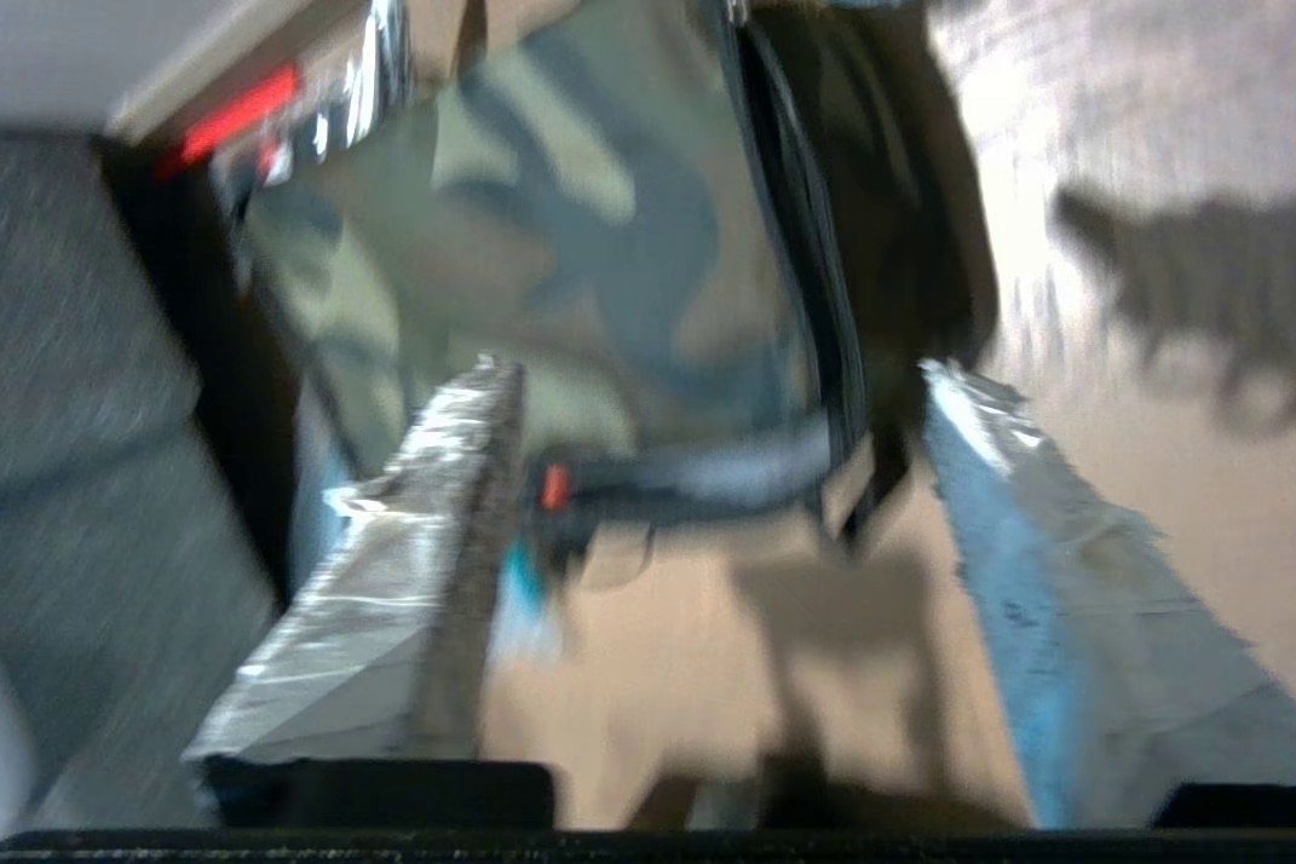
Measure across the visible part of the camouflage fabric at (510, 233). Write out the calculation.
Real size ≈ 17.0 cm
Edges: (462, 77), (576, 444)
Apparent size = √((576 - 462)² + (444 - 77)²) = 384 px
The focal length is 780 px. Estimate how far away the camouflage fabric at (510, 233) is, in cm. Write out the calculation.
Depth = focal length × real size / apparent size = 780 × 17.0 / 384 = 34.5 cm
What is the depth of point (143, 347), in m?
0.620
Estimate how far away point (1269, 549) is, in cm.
39.3
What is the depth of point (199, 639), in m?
0.656
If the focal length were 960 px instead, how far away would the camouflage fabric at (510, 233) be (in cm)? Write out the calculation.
Depth = focal length × real size / apparent size = 960 × 17.0 / 384 = 42.5 cm
